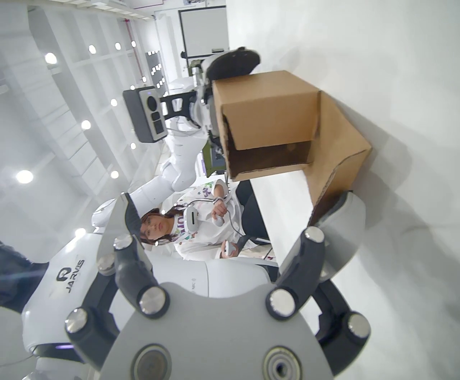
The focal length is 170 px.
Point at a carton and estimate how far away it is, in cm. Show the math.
Pixel: (277, 123)
Endpoints: (258, 176), (310, 84)
Span in the image = √((310 − 258)² + (176 − 84)²) = 106 px
Real span ≈ 9.1 cm
Depth = focal length × real span / span in the image = 170 × 9.1 / 106 = 14.6 cm
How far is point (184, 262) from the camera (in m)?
0.51
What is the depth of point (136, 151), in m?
6.32
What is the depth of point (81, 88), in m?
4.20
